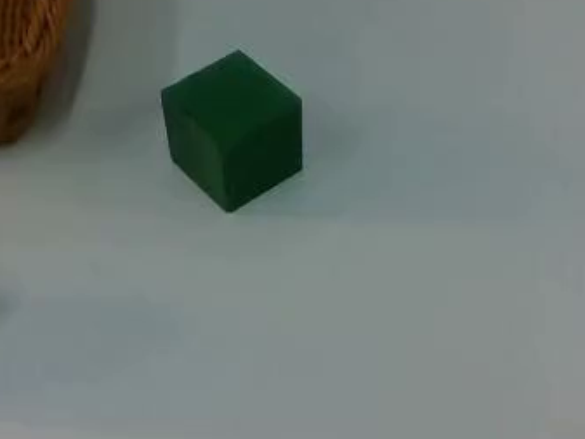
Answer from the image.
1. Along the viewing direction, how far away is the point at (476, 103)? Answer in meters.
Close to 0.571 m.
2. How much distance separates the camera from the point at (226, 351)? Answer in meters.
That's 0.467 m.
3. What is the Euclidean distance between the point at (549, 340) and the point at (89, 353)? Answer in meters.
approx 0.203 m
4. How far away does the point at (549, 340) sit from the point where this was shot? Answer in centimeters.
46.9 cm or so.
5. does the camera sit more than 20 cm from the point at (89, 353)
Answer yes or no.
yes
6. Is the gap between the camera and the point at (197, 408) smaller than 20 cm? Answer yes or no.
no
